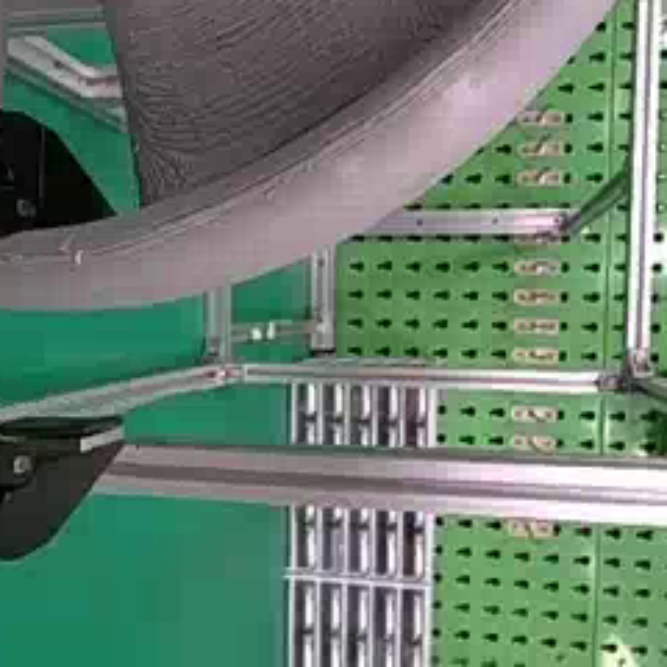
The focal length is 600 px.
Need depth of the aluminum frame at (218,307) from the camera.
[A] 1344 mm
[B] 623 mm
B
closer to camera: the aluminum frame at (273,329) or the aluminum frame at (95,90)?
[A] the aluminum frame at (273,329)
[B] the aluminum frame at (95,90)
B
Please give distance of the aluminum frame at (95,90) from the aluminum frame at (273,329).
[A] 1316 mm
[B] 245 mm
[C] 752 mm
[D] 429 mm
D
